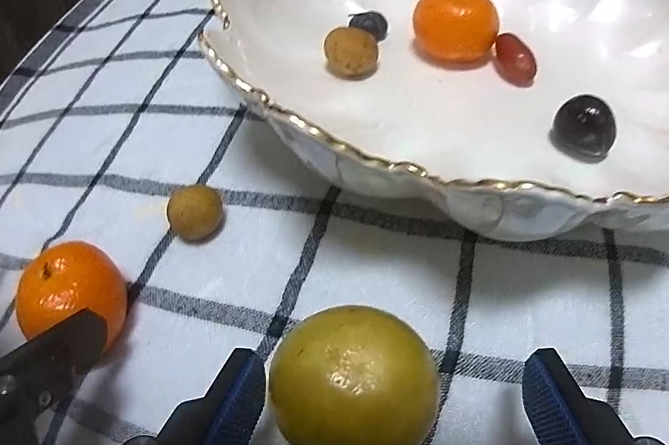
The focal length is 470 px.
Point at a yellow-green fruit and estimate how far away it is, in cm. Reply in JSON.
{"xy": [353, 386], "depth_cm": 10.7}
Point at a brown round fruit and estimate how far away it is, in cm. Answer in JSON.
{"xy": [351, 52], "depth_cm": 21.8}
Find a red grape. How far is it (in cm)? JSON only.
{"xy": [515, 58], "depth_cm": 22.1}
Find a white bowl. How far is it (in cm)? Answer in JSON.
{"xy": [654, 206], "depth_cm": 11.7}
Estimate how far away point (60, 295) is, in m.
0.128
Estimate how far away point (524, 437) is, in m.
0.136
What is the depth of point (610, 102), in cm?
22.6
